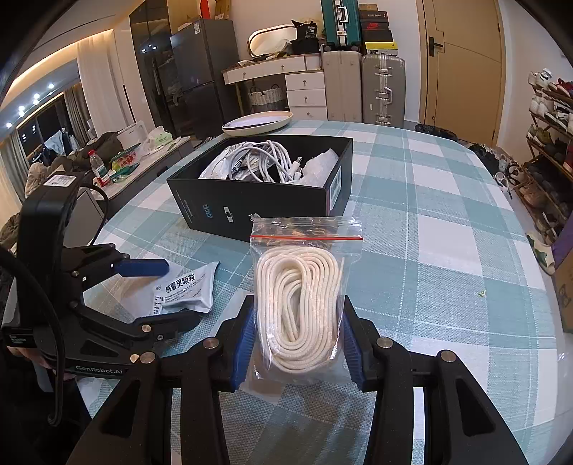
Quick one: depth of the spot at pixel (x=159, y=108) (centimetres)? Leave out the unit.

208.1

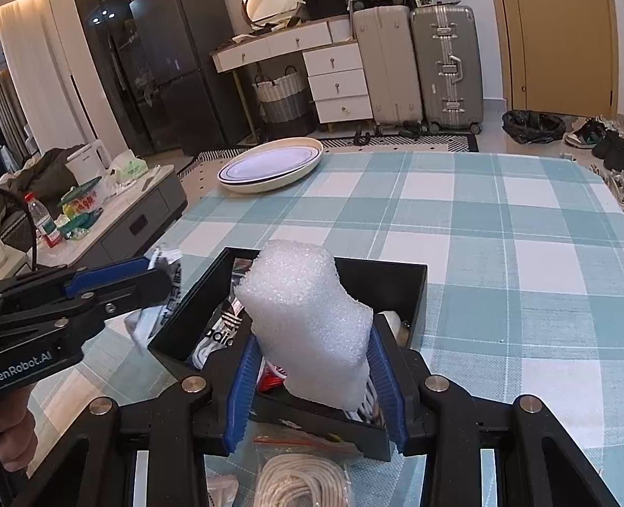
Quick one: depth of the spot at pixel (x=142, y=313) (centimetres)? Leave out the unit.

16.5

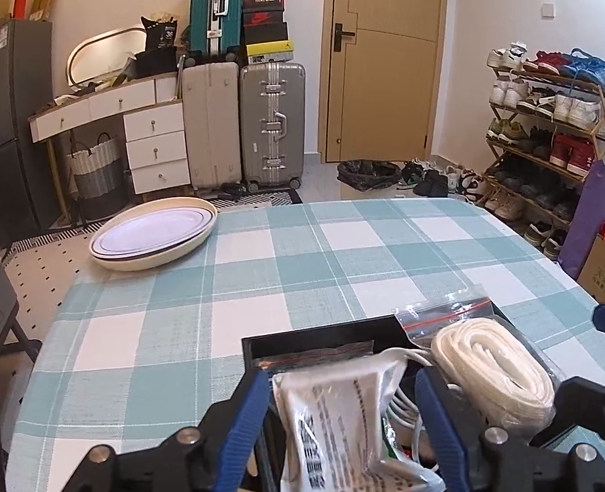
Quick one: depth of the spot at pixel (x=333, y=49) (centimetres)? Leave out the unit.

191.3

